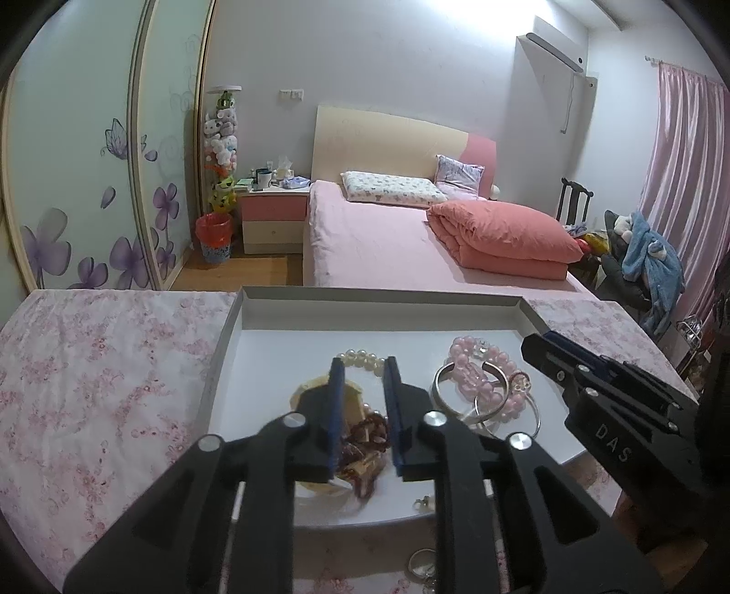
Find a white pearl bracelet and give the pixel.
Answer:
(363, 359)

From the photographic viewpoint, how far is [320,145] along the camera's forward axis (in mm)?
1747

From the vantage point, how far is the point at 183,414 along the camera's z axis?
16.7 centimetres

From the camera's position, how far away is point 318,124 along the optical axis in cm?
166.1

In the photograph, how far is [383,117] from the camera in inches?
67.22

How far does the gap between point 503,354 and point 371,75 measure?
6.878 ft

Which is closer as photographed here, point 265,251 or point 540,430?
point 540,430

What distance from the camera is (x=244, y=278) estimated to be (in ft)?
5.240

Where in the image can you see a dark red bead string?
[363, 439]

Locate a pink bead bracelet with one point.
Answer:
(499,357)

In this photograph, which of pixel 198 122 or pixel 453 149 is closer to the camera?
pixel 198 122

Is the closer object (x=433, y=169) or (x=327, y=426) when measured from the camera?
(x=327, y=426)

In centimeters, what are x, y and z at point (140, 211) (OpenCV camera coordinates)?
(-111.3, -43.1, 101.4)

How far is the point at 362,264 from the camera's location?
1.034 m

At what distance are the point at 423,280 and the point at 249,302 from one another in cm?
81.4

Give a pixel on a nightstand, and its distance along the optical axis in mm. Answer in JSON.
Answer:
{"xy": [274, 220], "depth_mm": 1721}

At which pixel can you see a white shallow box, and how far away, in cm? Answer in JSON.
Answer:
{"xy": [383, 304], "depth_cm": 28.5}

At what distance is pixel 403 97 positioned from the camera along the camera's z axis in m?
1.670

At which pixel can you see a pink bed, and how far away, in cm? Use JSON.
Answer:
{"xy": [388, 238], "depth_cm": 124.6}

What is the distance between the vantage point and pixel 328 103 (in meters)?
1.628

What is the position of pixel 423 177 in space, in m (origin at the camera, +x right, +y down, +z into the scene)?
(0.456, -0.925, 1.993)

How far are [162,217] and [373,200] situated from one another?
1282 millimetres

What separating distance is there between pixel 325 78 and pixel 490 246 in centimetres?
161.1
